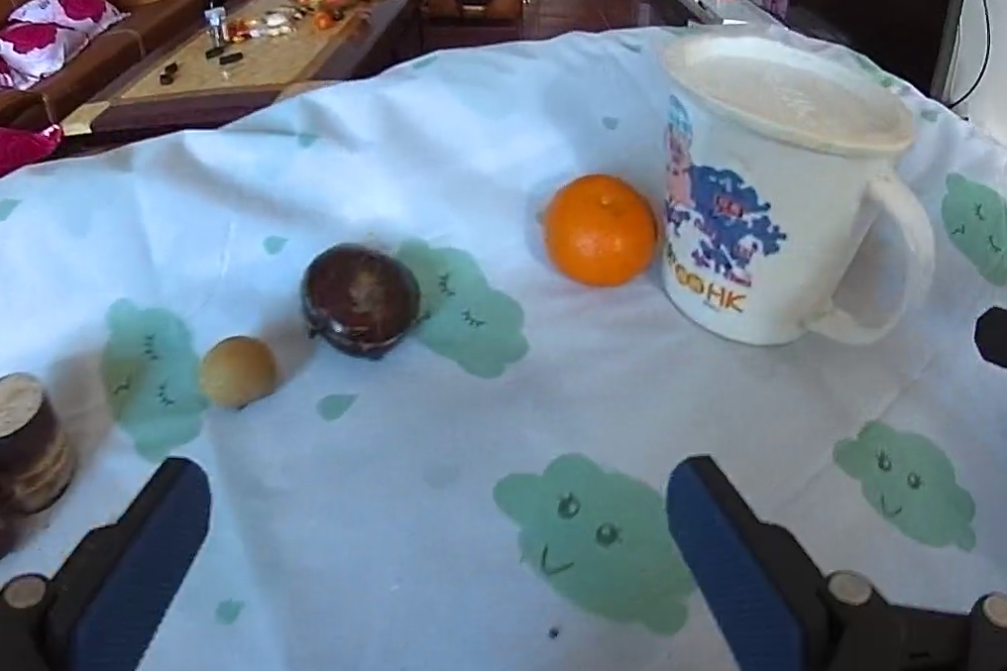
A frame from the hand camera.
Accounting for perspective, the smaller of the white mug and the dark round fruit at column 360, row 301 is the dark round fruit.
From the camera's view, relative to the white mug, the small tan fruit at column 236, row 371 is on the left.
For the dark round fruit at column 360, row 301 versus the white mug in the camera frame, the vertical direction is down.
